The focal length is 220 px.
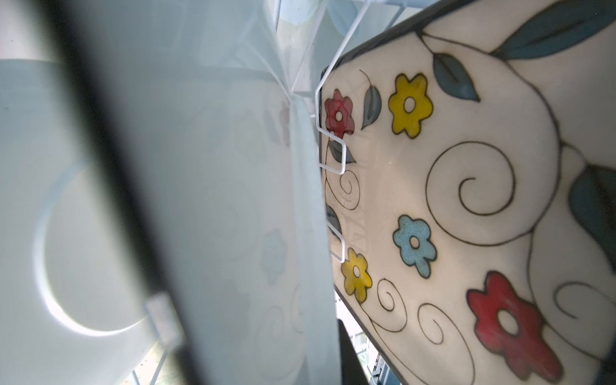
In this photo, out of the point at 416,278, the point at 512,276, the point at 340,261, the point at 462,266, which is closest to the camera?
the point at 512,276

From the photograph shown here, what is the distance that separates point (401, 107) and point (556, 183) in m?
0.083

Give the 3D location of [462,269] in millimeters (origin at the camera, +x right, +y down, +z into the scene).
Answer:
(81, 38, 114)

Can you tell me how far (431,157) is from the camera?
0.125 metres

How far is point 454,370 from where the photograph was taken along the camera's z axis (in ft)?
0.401

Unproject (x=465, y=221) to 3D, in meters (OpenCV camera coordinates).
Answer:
(0.080, 0.014, 0.110)

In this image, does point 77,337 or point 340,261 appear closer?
point 77,337

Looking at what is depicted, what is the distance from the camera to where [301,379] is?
0.061 metres

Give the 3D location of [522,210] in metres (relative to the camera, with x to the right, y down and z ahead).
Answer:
(0.086, 0.007, 0.087)

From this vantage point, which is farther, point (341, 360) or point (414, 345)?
point (414, 345)

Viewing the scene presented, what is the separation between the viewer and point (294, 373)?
6.4cm

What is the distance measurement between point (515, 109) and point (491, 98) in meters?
0.010

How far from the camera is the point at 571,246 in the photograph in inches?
2.86

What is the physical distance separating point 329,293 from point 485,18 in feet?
0.380

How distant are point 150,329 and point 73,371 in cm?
4.2

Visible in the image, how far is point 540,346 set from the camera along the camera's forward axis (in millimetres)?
82

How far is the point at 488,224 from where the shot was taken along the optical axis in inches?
3.94

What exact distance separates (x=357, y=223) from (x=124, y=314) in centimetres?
17.4

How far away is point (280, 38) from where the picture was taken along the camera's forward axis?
0.224 meters

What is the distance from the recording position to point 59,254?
0.332 feet

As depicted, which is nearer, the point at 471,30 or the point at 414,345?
the point at 471,30

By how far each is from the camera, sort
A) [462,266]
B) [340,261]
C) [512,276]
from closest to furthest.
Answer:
1. [512,276]
2. [462,266]
3. [340,261]
